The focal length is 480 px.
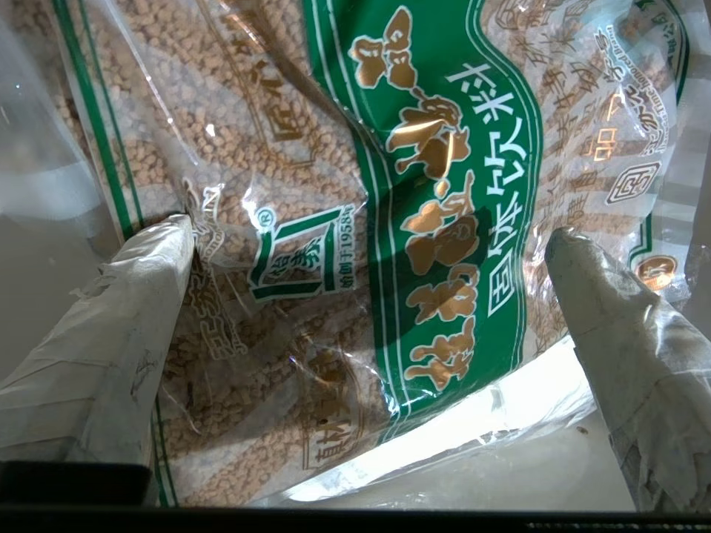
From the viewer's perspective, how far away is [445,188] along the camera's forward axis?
0.160 m

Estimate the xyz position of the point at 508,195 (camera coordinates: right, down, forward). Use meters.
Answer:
(0.052, -0.024, 0.165)

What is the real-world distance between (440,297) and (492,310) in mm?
22

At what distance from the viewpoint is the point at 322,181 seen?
0.150 metres

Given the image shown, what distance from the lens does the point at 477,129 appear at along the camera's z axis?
0.157 m

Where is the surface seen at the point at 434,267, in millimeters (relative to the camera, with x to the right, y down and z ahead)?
(27, 1, 169)

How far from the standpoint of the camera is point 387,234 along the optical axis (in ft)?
0.529

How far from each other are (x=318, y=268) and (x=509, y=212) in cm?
6.9

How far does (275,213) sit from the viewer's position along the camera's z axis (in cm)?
14.8

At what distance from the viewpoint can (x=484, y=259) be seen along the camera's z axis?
0.173 meters

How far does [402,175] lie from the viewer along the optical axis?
15.6cm

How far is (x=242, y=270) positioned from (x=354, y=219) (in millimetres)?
39

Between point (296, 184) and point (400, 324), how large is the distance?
62mm

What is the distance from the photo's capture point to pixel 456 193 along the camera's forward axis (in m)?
0.161

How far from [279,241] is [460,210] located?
62 millimetres

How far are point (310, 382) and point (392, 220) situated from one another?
0.200ft

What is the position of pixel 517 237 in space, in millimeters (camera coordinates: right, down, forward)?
(57, -10, 174)

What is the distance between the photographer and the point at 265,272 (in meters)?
0.152
